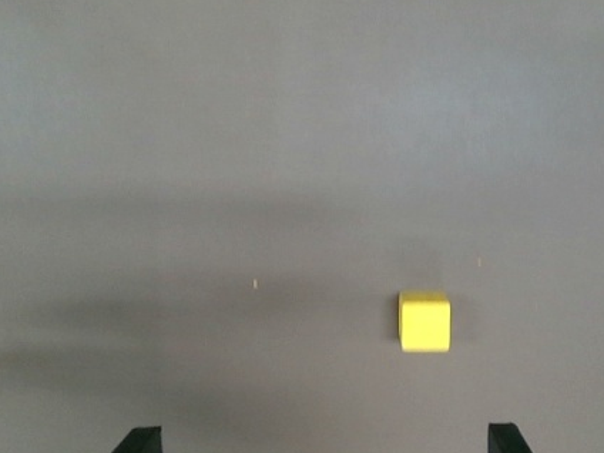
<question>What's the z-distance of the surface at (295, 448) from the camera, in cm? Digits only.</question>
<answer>64</answer>
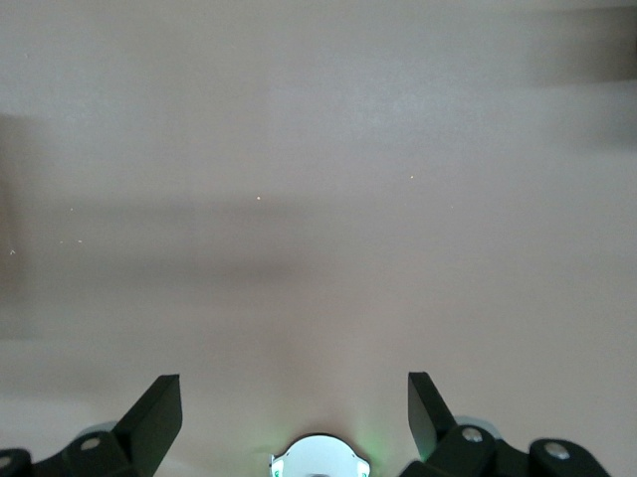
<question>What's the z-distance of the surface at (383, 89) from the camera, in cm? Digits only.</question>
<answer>58</answer>
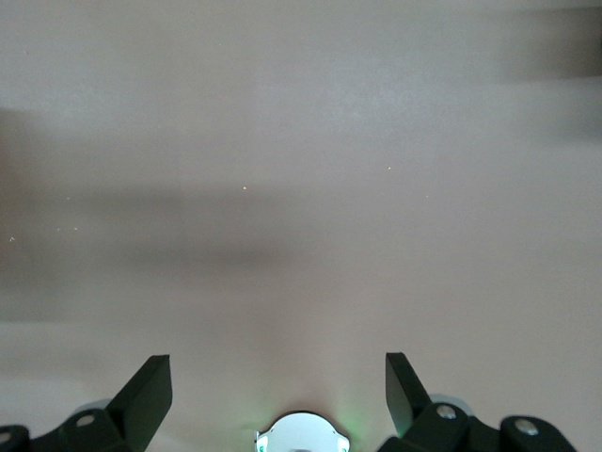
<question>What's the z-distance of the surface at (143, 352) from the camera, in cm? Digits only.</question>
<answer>71</answer>
